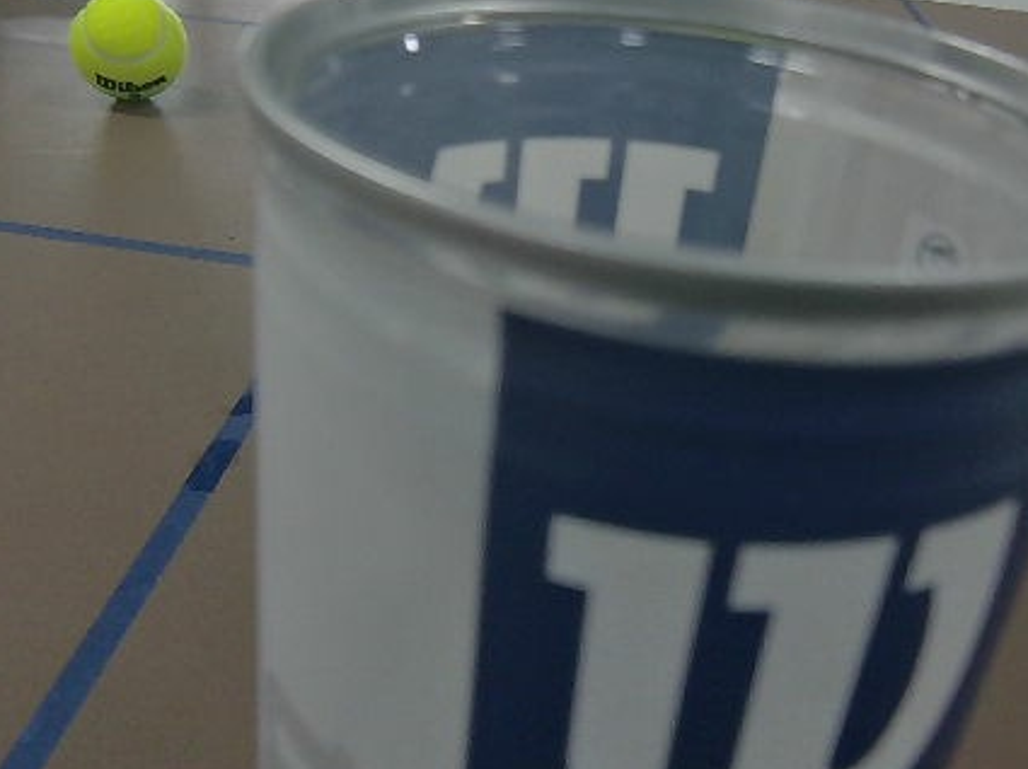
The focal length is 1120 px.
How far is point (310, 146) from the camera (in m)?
0.132
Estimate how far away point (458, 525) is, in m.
0.140
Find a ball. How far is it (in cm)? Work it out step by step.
Location: (129, 39)
Endpoints: (88, 3), (168, 83)
Size in the image = sqrt((168 - 88)**2 + (83 - 3)**2) = 113 px
Real size ~ 6.5 cm
Depth = focal length * real size / size in the image = 1120 * 6.5 / 113 = 64.4 cm
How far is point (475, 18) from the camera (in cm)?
21.1
